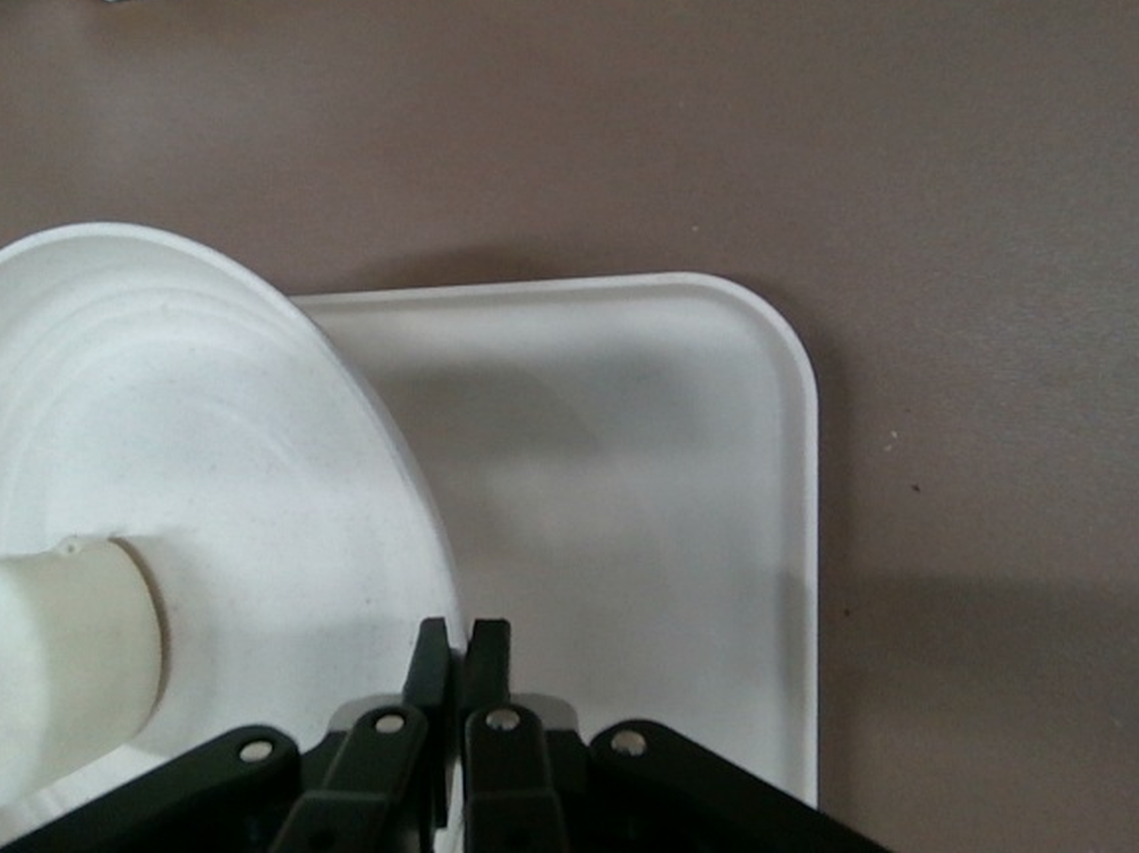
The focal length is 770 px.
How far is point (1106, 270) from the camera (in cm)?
17.1
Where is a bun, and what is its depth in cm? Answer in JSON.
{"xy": [48, 664], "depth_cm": 19.9}
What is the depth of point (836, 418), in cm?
19.4
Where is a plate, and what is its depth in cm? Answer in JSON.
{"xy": [178, 402], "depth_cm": 21.8}
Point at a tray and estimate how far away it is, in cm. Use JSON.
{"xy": [669, 501], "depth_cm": 20.6}
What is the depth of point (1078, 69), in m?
0.17
